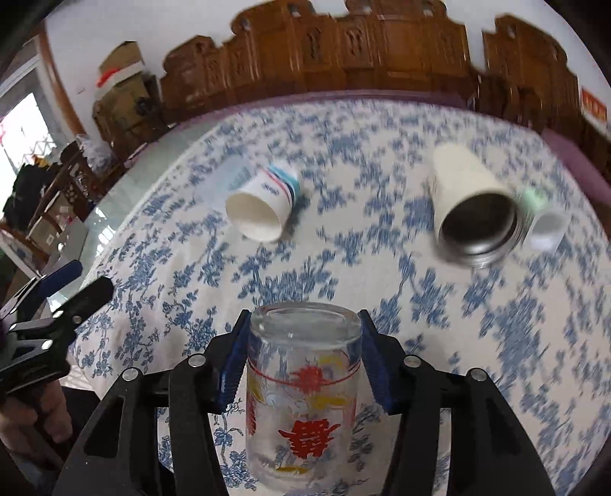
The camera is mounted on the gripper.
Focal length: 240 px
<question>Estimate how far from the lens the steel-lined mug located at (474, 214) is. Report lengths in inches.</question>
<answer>7.4</answer>
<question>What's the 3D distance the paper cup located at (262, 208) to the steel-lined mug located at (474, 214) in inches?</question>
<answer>8.6</answer>
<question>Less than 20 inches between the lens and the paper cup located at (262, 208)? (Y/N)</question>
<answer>Y</answer>
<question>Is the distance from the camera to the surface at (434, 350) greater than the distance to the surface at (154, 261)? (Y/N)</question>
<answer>N</answer>
